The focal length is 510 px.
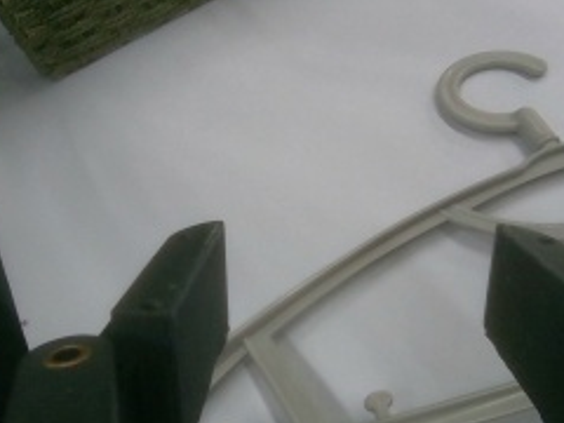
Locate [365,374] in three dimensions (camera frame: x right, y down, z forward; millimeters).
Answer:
(33, 65, 200)

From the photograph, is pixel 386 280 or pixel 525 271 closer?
pixel 525 271

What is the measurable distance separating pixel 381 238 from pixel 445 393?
0.234 feet

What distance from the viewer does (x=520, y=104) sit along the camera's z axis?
0.865 feet

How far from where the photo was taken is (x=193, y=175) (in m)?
0.280

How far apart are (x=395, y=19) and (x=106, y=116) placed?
0.191m

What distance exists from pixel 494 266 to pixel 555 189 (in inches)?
6.07

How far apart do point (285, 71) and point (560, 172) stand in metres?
0.166

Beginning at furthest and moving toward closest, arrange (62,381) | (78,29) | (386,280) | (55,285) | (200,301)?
(78,29), (55,285), (386,280), (200,301), (62,381)

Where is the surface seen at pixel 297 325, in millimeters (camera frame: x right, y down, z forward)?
(7, 49, 218)

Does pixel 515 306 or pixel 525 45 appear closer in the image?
pixel 515 306

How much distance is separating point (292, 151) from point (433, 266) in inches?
3.92

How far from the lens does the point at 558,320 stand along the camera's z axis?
0.077m

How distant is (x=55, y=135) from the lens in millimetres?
321

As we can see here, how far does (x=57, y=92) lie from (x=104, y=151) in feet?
0.243

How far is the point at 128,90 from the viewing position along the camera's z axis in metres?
0.333

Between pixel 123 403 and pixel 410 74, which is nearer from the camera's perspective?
pixel 123 403

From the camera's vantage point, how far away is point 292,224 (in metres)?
0.249

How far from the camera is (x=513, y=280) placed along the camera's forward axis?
9.1 cm

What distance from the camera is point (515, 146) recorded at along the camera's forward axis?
0.248 metres

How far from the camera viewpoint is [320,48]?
12.65 inches

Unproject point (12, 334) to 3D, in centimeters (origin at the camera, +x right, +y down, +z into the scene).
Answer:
(-15.4, 7.1, 30.0)

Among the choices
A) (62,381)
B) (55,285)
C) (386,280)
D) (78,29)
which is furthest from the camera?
(78,29)
